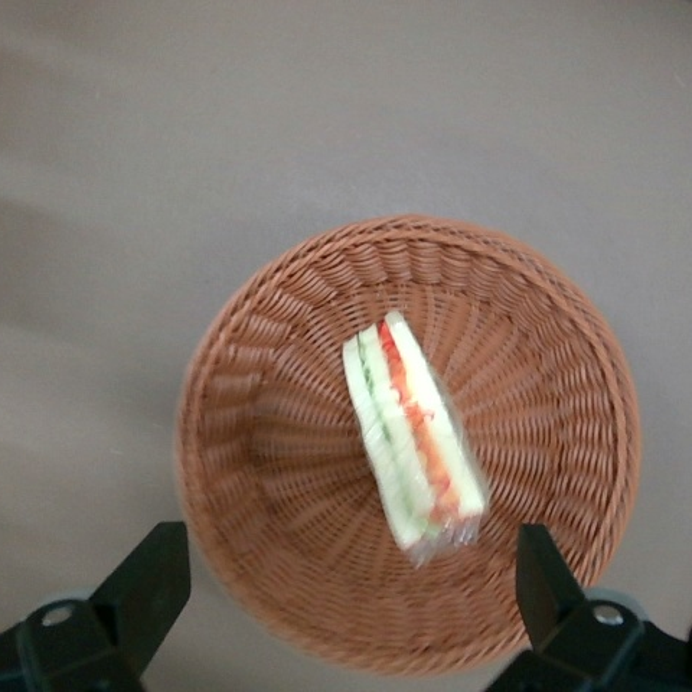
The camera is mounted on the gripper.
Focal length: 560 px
Prompt: Based on the image, should the gripper go right or left to steer clear of the sandwich seen at (405, 431)?
Response: left

Prompt: Looking at this shot, is the basket seen at (258, 476) on the right side of the fingertips?
Response: no

